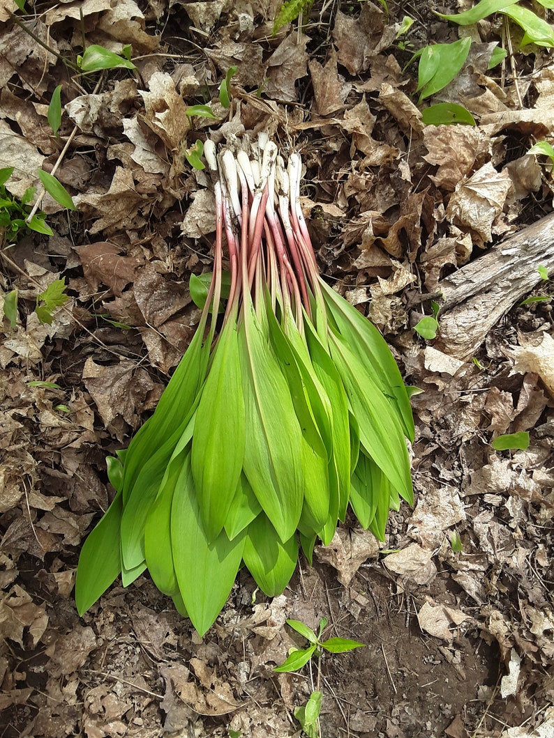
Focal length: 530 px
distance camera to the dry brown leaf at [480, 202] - 40.6 centimetres
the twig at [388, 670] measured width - 0.2 centimetres
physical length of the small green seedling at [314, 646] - 6.8 centimetres
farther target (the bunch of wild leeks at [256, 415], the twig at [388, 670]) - the twig
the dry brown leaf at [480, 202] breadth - 3.9 centimetres
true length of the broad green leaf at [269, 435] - 14.4 centimetres
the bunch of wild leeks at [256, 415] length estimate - 31.3 centimetres
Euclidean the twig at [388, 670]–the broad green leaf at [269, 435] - 21.5 centimetres
